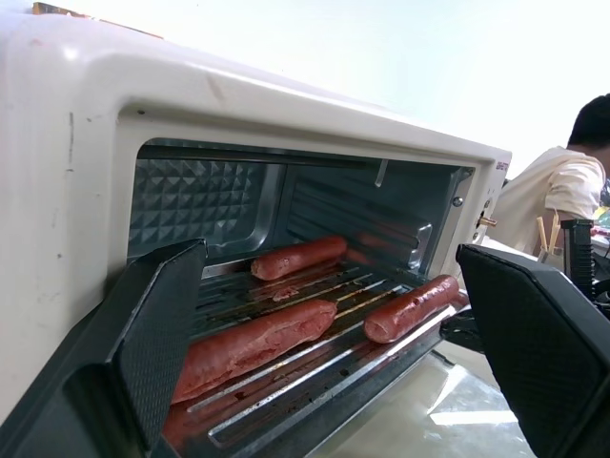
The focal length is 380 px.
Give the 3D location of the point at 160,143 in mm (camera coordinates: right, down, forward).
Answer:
(-40, -24, 103)

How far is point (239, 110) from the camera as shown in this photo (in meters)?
0.10

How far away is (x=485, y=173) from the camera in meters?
0.29

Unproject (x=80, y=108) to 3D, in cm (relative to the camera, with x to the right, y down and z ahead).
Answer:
(-4.4, -2.4, 7.2)

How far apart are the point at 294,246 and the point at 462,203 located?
143 millimetres

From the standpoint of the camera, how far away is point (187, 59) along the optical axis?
8.5cm

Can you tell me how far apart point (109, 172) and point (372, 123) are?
97 millimetres

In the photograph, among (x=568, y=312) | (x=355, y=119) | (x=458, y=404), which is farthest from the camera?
(x=458, y=404)

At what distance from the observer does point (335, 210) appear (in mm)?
389

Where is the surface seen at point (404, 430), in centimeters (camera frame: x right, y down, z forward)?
(7.2, 14.5, 26.7)

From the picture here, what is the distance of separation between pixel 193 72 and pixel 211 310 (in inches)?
7.85

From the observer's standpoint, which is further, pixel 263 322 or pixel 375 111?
pixel 263 322

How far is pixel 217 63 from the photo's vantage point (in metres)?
0.09

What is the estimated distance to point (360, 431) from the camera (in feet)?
0.85

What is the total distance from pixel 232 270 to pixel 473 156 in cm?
20.4

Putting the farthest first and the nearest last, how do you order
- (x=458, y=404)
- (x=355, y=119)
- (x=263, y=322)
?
(x=458, y=404), (x=263, y=322), (x=355, y=119)

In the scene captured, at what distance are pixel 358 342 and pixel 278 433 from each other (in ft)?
0.29

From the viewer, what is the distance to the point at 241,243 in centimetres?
41.4

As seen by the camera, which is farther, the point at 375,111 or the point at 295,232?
the point at 295,232

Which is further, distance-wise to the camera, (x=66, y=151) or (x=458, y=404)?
(x=458, y=404)

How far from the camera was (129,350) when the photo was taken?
6.1cm

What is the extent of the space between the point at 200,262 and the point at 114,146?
0.04m

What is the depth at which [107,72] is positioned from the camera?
7.3cm
